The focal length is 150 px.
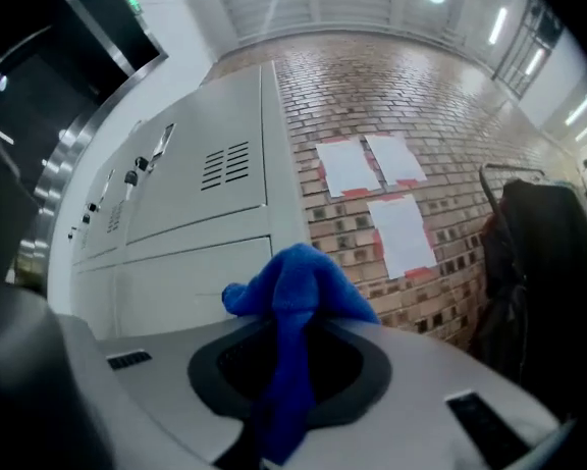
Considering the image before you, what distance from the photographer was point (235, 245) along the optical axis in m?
0.142

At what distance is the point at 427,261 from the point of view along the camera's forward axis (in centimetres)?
46.9

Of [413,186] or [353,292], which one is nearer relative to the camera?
[353,292]

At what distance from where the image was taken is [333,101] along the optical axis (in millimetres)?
764

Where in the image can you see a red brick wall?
(444, 109)

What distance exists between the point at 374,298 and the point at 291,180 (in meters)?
0.507

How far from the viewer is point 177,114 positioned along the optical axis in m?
0.265

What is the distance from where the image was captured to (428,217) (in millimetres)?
508

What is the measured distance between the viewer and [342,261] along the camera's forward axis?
20.68 inches

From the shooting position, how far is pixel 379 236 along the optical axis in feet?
1.722

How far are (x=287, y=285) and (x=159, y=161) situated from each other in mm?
326

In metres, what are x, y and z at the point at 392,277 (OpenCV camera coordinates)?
(0.350, 0.151, 0.479)

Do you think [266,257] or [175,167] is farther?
[175,167]

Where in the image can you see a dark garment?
[541, 272]

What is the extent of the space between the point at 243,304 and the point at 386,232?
571mm

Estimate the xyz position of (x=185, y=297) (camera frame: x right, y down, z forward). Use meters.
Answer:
(-0.114, 0.066, 0.137)

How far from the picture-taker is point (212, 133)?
0.203m

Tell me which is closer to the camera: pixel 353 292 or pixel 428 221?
pixel 353 292

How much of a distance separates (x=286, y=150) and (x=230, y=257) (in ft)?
0.432
